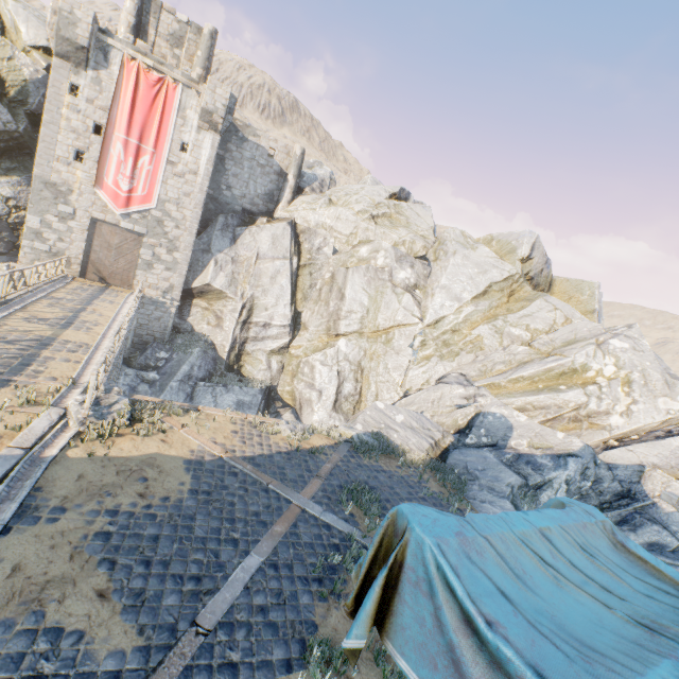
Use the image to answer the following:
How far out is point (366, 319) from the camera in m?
23.1

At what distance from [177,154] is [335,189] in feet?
43.5

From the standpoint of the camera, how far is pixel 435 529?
295 cm

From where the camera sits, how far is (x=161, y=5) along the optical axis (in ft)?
78.4

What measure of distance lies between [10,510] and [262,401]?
1811 centimetres

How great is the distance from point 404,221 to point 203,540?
92.0ft

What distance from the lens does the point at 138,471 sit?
23.0 feet

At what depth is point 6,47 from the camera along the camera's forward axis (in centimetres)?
1961

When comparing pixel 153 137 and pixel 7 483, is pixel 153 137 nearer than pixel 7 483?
No

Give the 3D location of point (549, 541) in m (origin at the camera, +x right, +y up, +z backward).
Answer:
(2.14, -2.06, -3.46)

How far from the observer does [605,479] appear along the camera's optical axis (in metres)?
12.3

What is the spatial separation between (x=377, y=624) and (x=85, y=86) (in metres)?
28.2

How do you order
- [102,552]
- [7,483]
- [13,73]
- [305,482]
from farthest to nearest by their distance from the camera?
[13,73]
[305,482]
[7,483]
[102,552]

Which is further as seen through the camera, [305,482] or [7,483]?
[305,482]

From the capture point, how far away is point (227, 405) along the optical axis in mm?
22344

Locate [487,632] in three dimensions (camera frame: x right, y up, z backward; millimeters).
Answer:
(972, -1927, -2230)

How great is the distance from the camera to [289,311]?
2559cm

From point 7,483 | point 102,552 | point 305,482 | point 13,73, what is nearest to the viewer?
point 102,552

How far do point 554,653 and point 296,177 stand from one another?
101ft

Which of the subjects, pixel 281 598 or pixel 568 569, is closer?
pixel 568 569

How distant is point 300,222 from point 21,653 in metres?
28.0

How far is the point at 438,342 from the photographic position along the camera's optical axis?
21109 mm

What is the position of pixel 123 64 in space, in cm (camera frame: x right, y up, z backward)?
(-1271, 1621, -1998)
